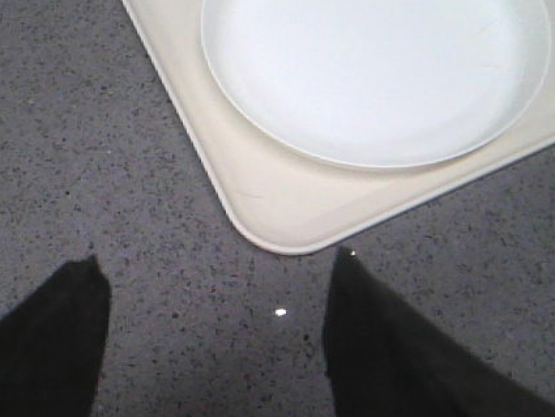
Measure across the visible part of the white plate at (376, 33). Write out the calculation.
Actual size ≈ 18.4 cm
Edges: (201, 32), (549, 32)
Size in pixels = 549 - 201 = 348 px
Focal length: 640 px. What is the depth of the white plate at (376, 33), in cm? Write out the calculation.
Distance = focal length * actual size / size in pixels = 640 * 18.4 / 348 = 33.8 cm
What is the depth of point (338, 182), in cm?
32.1
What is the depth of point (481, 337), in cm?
28.2
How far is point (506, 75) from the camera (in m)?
0.342
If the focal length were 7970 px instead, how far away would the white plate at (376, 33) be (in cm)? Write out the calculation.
Distance = focal length * actual size / size in pixels = 7970 * 18.4 / 348 = 421.4 cm
